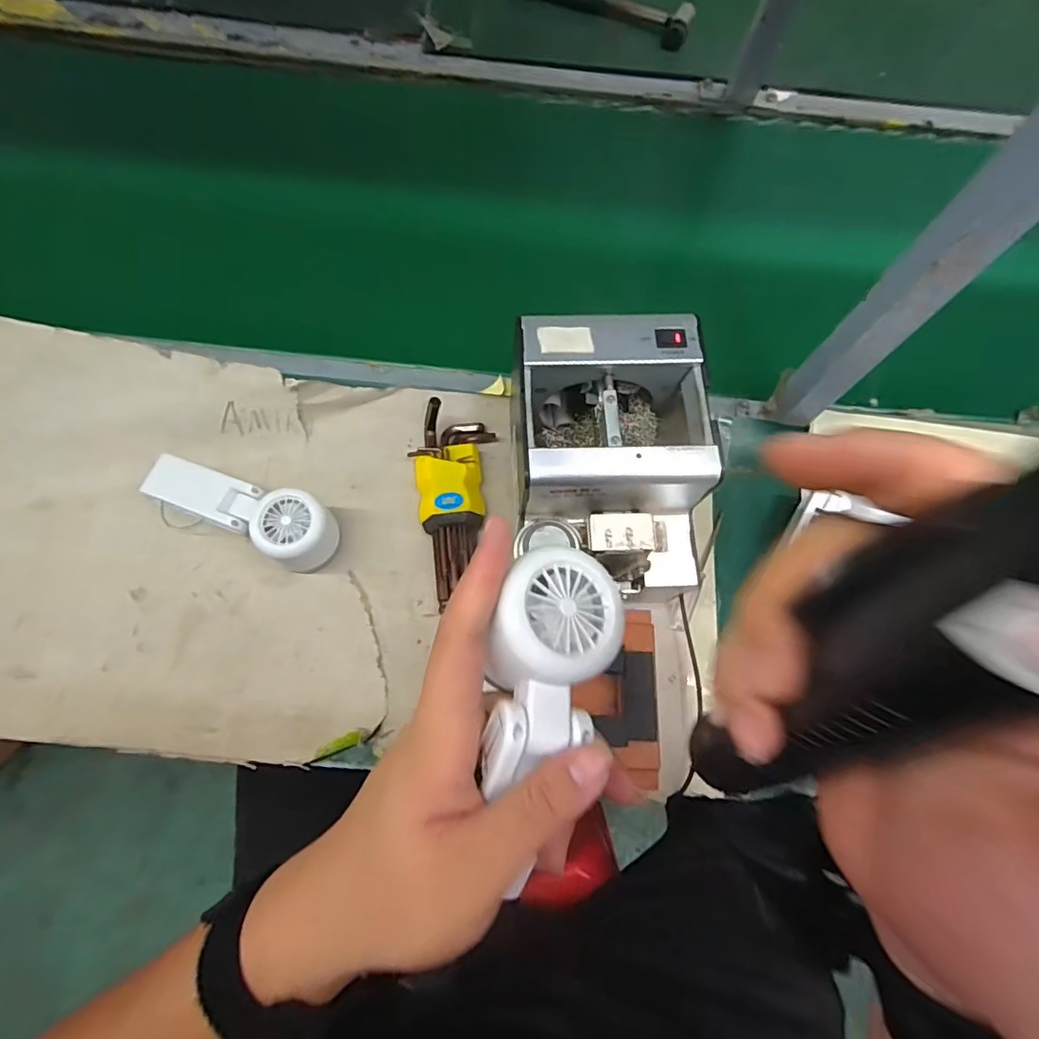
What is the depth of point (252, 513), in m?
0.424
